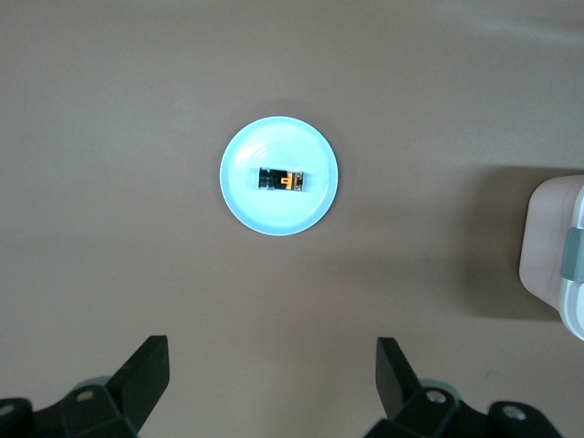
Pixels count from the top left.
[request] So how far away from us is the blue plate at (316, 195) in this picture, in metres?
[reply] 0.570 metres
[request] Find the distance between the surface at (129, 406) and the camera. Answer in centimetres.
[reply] 11.7 centimetres
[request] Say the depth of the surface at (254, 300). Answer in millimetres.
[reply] 601 millimetres
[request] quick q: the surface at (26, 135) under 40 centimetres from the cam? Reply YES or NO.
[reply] NO
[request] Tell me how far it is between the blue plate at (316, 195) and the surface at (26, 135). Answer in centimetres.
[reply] 47.7 centimetres
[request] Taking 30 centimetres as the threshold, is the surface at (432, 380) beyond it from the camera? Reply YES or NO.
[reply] YES
